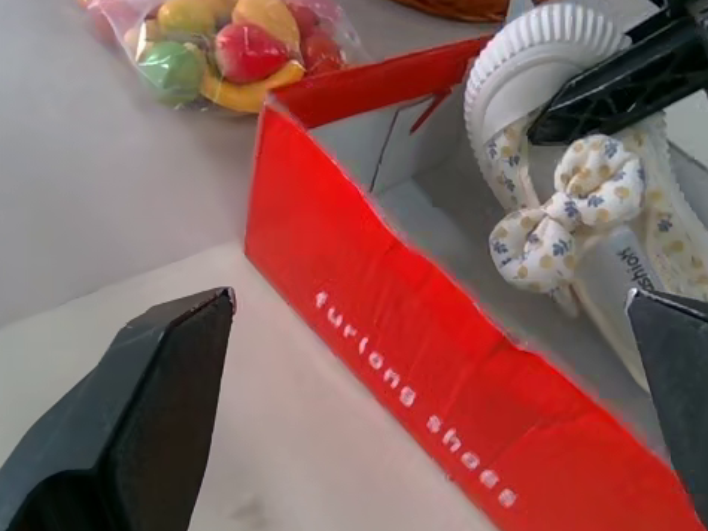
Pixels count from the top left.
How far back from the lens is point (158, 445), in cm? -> 7.0 centimetres
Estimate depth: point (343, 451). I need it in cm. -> 19.2 centimetres
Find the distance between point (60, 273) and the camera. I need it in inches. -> 8.2 inches
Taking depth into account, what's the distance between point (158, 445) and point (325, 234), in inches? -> 4.7 inches
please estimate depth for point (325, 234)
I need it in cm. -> 18.6 centimetres
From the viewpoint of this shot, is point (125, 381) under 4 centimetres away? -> No
